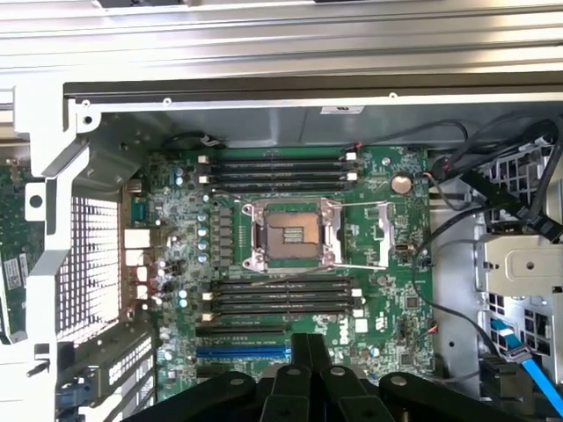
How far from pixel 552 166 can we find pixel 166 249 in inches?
13.71

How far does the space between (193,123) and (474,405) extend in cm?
26.4

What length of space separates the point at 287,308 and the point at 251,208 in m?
0.109

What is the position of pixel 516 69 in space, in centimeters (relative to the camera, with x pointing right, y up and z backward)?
(25.5, 15.8, -37.0)

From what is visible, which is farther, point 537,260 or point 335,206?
point 335,206

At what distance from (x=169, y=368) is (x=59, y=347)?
165 millimetres

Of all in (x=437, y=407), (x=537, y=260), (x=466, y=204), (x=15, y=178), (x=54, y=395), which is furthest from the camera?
(x=466, y=204)

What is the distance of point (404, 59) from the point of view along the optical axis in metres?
0.376

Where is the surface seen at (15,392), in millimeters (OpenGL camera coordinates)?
(-289, -193, -373)

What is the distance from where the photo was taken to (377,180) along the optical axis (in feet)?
1.185

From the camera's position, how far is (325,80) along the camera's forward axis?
0.210 meters

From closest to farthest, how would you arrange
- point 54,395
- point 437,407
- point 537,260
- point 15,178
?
point 437,407 < point 54,395 < point 537,260 < point 15,178

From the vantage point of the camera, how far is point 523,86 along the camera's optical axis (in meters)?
0.210

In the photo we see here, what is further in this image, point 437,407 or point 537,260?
point 537,260

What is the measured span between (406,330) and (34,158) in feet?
1.156

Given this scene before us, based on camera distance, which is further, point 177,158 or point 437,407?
point 177,158

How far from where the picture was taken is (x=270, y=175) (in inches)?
14.21

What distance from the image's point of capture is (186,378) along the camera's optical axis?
1.163 ft

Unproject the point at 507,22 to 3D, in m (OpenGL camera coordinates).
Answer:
(0.247, 0.211, -0.374)

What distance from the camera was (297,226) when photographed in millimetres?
359

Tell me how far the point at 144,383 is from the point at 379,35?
433 millimetres

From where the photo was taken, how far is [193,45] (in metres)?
0.384

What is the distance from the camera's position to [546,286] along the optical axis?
10.85 inches
